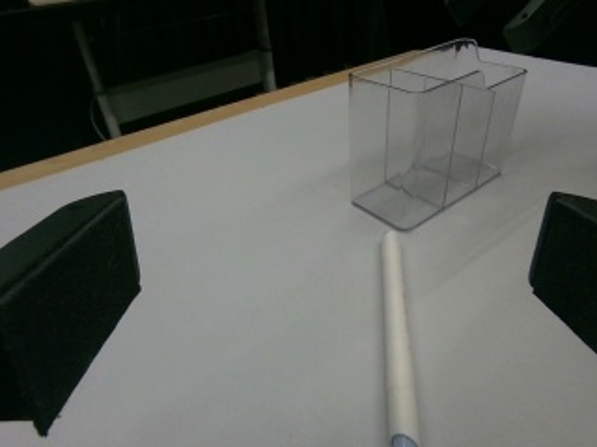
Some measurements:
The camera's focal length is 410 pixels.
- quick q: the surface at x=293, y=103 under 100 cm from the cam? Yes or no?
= Yes
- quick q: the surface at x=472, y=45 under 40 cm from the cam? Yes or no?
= Yes
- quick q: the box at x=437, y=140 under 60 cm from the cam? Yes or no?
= Yes
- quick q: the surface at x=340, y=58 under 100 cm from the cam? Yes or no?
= No
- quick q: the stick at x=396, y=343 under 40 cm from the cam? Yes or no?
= Yes
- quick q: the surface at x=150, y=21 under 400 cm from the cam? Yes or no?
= Yes
